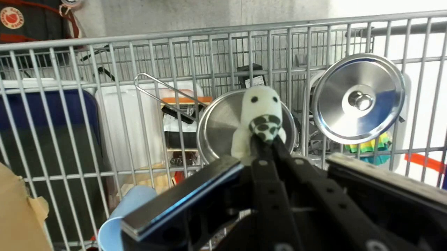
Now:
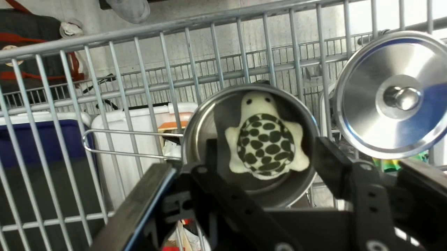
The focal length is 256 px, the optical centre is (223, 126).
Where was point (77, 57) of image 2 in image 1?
[76, 25]
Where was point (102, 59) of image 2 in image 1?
[101, 28]
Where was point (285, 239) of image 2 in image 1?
on the gripper
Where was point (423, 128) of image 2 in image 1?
[372, 123]
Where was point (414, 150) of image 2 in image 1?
[364, 139]
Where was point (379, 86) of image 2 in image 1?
[346, 91]
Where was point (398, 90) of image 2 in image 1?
[358, 95]
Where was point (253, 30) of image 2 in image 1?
[250, 13]
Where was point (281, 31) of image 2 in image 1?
[277, 17]
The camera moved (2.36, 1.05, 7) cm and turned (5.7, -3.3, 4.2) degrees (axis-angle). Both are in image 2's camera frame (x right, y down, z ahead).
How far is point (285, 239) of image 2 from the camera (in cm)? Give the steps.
Same point in image 1: it moves with the camera, so can't triangulate
Estimated depth ≈ 7.6 cm
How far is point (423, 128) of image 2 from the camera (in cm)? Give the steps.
Same point in image 1: (372, 123)
Lens distortion: small
Corrected for the turn = (372, 123) rotated by (-5.7, 3.3, -4.2) degrees = (393, 137)
Disparity in x = 393 - 423 = -30 px
Pixels from centre = 393 - 223 = 170 px
Depth = (focal length * move right - pixels from centre * move ahead) / disparity = (256 * 2.36 - 170 * 7) / (-30) = (604.16 - 1190) / (-30) = -585.84 / (-30) = 19.5 cm
